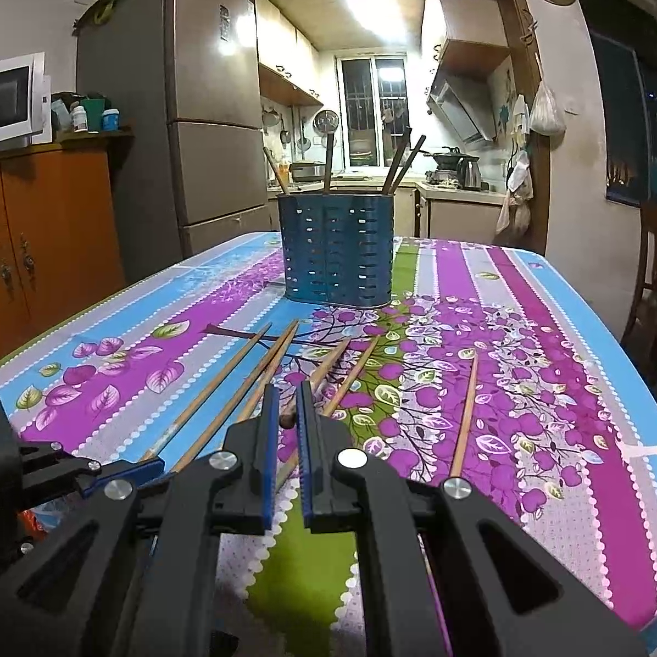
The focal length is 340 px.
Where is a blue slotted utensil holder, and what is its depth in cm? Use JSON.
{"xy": [339, 234], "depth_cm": 39.5}
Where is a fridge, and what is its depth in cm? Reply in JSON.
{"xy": [174, 55], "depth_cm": 79.6}
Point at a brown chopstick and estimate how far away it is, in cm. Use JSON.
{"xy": [235, 361], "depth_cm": 32.6}
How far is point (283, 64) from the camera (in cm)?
202.1
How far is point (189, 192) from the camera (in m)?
1.01
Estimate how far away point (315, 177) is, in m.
3.02
